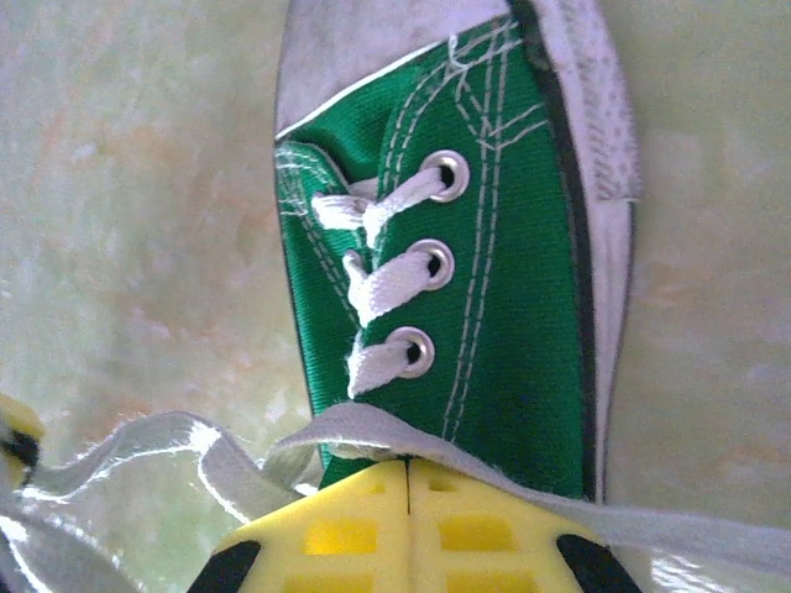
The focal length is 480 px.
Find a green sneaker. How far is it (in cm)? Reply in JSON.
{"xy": [457, 151], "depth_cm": 8.9}
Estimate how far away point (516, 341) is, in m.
0.09
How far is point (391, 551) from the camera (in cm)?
6.1
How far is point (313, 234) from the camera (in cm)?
12.0
